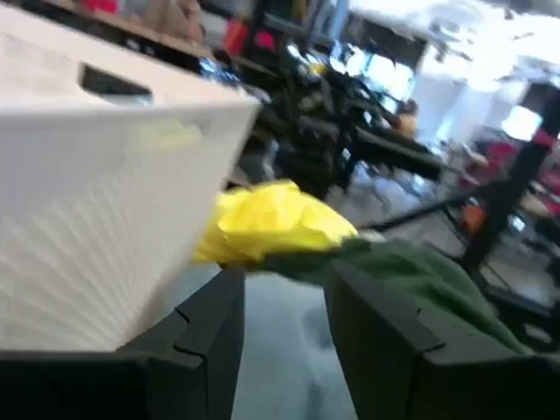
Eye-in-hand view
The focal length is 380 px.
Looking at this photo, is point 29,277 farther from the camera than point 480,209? no
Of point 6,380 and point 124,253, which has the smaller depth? point 6,380
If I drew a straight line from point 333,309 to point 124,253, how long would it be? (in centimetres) roughly 9.3 cm
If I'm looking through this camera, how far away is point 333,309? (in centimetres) roughly 9.8 cm
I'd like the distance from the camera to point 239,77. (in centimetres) roughly 119.6 cm
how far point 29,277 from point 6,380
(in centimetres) roughly 7.4 cm
